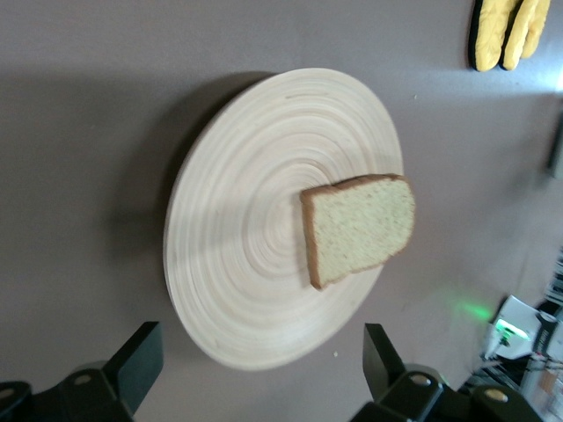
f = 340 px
1. Please check if the fingers are aligned to the bread within 4cm. Yes or no?
No.
2. Please check if the fingers are aligned to the plate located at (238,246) within 2cm. Yes or no?
No.
3. how far is the bread in front of gripper along the direction its pointing
23.4cm.
4. Is the plate beyond where the jaws end up after a 10cm advance along their pointing direction? Yes or no?
Yes.
